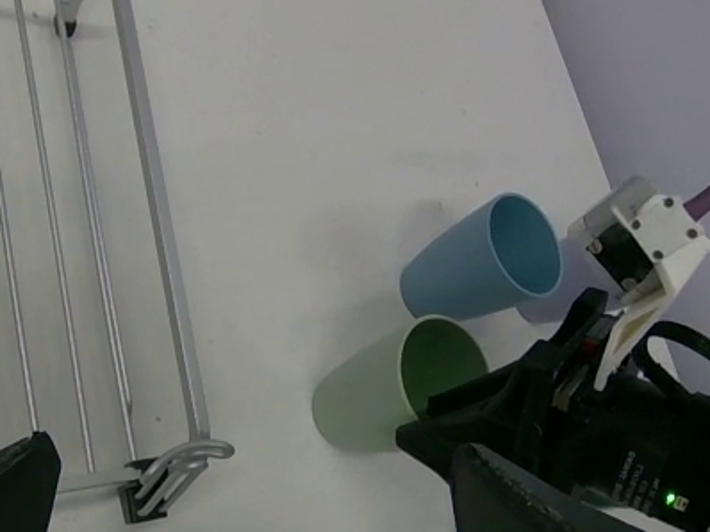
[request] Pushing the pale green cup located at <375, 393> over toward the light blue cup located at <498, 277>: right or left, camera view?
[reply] Right.
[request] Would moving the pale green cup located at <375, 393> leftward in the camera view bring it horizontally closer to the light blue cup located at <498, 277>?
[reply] No.
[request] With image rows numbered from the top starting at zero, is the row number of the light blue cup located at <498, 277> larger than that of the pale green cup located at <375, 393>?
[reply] No.
